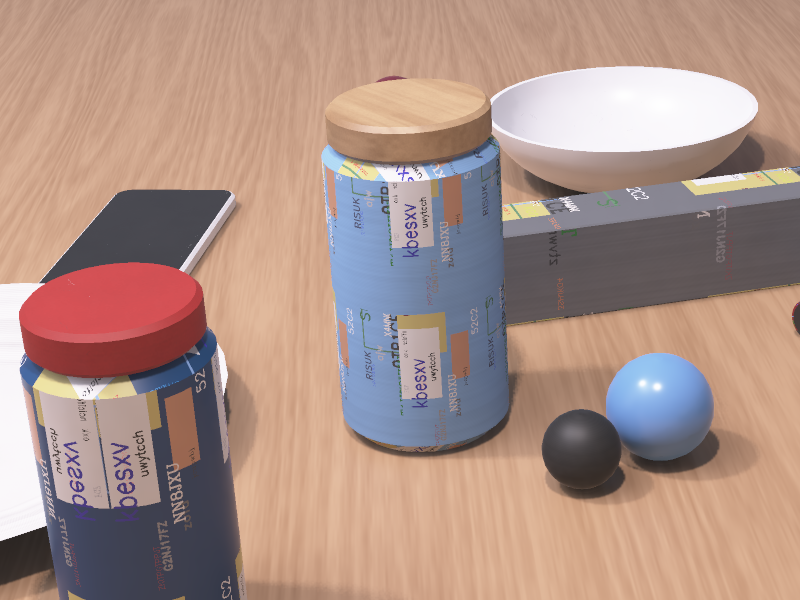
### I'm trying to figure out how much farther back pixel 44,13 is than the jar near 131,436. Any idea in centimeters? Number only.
87.6

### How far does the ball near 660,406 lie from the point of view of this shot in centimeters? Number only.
63.4

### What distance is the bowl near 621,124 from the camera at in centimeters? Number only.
100.0

